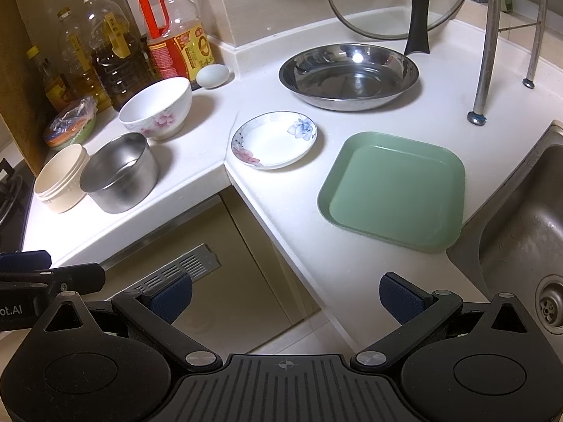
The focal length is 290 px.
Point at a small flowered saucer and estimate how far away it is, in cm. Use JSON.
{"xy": [273, 139], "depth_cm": 36.4}
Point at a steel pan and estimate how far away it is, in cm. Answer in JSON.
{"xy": [348, 75], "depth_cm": 42.4}
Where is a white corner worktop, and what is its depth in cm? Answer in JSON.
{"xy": [193, 170], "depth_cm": 35.7}
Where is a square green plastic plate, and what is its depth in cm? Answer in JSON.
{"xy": [393, 191], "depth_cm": 28.3}
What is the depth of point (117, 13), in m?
0.40
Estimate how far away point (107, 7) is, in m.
0.39
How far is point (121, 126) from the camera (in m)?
0.50
